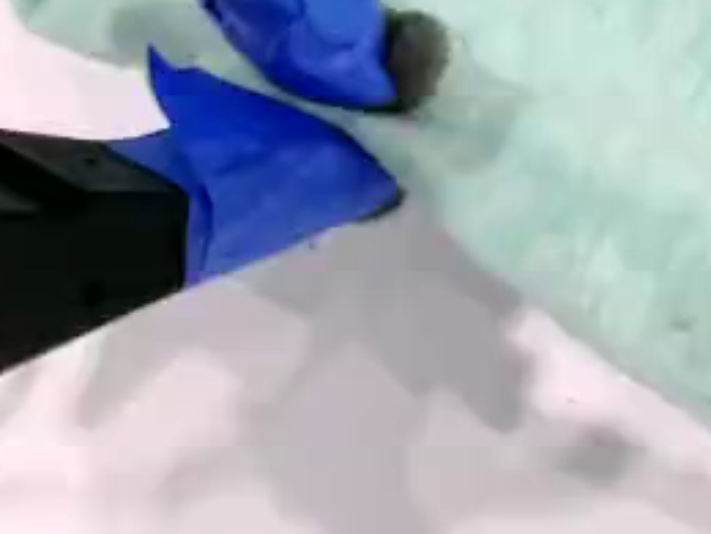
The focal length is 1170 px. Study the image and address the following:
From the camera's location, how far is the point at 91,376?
19.5 cm

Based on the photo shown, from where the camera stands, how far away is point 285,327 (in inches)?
6.81

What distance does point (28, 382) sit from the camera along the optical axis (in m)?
0.203

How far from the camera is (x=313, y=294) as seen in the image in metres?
0.170

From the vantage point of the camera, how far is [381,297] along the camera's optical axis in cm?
16.3

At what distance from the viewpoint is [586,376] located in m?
0.143

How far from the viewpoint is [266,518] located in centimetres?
17.1

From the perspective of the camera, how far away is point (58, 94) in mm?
205

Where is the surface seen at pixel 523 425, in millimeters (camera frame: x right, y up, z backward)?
(21, -22, -148)

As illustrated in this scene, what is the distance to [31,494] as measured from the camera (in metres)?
0.199

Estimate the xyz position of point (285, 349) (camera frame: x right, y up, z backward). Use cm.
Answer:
(-0.9, -1.3, -17.3)
